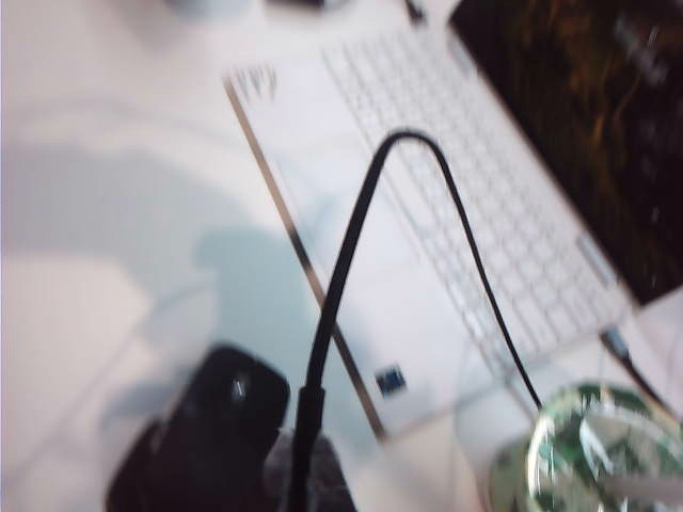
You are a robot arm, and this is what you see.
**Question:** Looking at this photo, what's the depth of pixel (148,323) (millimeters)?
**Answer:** Approximately 310 millimeters.

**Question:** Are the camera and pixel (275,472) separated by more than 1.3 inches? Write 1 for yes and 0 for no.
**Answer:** 1

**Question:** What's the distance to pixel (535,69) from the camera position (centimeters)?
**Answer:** Roughly 39.1 centimeters from the viewpoint.

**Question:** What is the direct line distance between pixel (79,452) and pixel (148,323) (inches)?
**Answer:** Looks like 3.2 inches.

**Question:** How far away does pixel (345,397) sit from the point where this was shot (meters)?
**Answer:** Close to 0.308 meters.

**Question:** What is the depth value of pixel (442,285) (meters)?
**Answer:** That's 0.341 meters.

